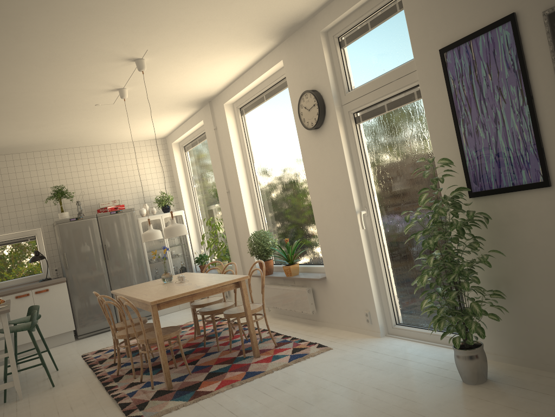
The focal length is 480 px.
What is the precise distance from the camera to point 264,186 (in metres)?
5.97

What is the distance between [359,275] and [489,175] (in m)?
1.68

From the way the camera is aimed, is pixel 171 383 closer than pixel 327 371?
No

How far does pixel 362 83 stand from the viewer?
13.3ft

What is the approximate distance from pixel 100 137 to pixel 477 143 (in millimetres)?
5902

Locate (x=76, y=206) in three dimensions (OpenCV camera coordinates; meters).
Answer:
(-3.18, 0.03, 7.61)

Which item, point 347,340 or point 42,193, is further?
point 42,193

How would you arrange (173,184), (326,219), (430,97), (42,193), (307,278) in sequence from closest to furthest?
(430,97) → (326,219) → (307,278) → (42,193) → (173,184)

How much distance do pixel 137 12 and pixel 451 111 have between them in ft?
7.69

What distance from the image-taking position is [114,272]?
728 cm

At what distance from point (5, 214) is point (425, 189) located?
21.1 feet

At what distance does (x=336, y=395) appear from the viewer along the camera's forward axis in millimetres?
3179

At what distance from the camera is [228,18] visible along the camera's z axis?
3.94 metres

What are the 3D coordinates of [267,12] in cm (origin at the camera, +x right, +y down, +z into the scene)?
(-8, -159, 399)

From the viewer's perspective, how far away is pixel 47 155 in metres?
7.49

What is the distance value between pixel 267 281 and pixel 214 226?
2.00m

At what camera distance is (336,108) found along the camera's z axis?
4255mm

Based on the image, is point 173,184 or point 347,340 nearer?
point 347,340

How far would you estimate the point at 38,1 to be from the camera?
310 centimetres

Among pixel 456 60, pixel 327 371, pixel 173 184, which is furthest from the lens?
pixel 173 184

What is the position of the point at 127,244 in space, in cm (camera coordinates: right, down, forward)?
(-231, 60, 742)

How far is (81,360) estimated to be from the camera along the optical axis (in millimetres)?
5656

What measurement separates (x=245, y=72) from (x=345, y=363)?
11.1ft
